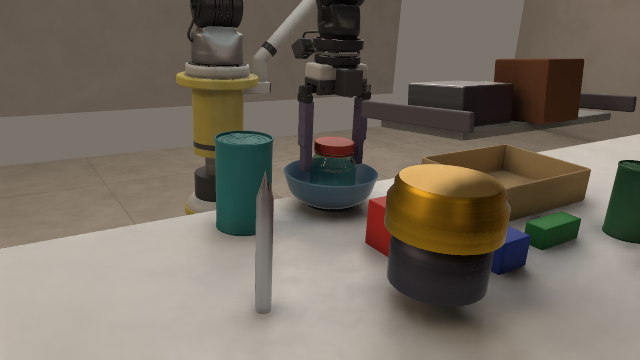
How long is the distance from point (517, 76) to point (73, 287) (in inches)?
18.53

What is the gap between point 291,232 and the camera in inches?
26.12

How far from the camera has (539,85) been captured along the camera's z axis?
0.43 meters

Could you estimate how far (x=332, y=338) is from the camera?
456mm

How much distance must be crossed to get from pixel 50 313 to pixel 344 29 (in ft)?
1.53

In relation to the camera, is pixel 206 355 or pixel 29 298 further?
pixel 29 298

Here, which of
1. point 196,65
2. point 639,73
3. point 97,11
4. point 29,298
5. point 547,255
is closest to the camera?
point 29,298

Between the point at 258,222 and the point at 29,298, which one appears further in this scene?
the point at 29,298

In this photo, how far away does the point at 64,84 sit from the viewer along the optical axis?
4524mm

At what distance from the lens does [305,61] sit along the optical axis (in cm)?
581.9

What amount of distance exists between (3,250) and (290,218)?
345 mm

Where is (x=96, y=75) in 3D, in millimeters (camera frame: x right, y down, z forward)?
(-2042, -955, 4647)

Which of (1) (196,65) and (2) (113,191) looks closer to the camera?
(1) (196,65)

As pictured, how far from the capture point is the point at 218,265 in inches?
22.47

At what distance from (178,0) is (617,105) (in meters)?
4.92

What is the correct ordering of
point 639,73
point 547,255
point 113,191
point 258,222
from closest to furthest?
1. point 258,222
2. point 547,255
3. point 113,191
4. point 639,73

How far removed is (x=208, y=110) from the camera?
108.1cm

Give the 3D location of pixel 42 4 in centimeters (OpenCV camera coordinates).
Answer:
(-232.1, -146.8, 425.5)

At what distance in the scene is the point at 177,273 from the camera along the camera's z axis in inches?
21.64

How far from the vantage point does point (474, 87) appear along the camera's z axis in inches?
16.05

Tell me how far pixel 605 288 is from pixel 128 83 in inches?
191.79

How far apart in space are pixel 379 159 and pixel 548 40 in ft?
7.60

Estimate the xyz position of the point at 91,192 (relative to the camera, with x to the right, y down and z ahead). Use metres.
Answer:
(-1.257, 0.069, 2.797)
